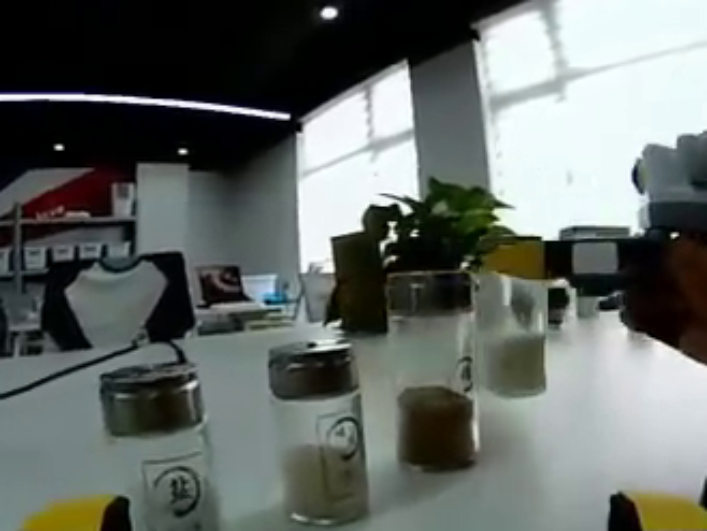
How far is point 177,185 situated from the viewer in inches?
200.28

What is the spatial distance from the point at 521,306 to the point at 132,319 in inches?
44.49

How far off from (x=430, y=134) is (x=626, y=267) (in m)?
3.07

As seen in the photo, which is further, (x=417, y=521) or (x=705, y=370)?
(x=705, y=370)

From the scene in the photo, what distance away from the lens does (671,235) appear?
246 mm

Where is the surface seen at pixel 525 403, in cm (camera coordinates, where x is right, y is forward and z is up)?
(15.8, 38.1, -12.5)

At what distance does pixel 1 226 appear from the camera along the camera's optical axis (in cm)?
379.2

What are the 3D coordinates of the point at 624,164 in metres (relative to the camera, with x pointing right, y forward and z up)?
(1.457, 2.101, 0.580)

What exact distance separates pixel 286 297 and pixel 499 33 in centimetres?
284.3

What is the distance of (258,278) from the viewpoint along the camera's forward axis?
3.66m

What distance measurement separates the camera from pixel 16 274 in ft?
12.11

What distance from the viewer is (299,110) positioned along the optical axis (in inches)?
174.24

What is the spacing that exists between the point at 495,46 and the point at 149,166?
4019 millimetres

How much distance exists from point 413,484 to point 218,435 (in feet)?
0.60

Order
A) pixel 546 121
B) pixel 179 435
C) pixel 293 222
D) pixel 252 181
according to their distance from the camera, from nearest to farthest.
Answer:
pixel 179 435 < pixel 546 121 < pixel 293 222 < pixel 252 181

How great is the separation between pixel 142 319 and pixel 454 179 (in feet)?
7.67

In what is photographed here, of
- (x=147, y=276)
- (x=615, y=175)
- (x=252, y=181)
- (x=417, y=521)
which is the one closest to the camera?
(x=417, y=521)

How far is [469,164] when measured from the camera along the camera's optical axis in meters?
2.89

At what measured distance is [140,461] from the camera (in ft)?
0.47

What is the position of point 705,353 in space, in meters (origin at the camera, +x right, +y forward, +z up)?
(0.229, 0.225, -0.052)

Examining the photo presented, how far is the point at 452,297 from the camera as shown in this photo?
0.843 feet

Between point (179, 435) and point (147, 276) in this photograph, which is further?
point (147, 276)

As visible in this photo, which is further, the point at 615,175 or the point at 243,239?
the point at 243,239
